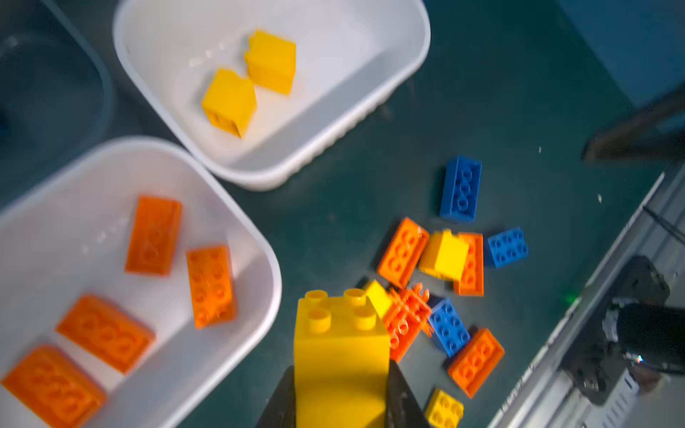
Q1. Would a block dropped immediately to the image-right of the small blue brick located at [450, 336] crowd the space between the small blue brick located at [450, 336] and the small yellow square plastic brick located at [229, 103]?
A1. no

Q2. In the camera image, which way should you not move to go from the small blue brick located at [450, 336] toward the orange brick located at [98, 327], right or left?
A2. right

Q3. If the orange brick located at [98, 327] were pulled directly toward the small yellow square plastic brick located at [229, 103], would it move to the right or left in the image?
A3. right

Q4. Cropping in from just one edge, from which edge, bottom or top, would the small blue brick located at [450, 336] survive longer than the small yellow square plastic brick located at [229, 103]?
A4. top

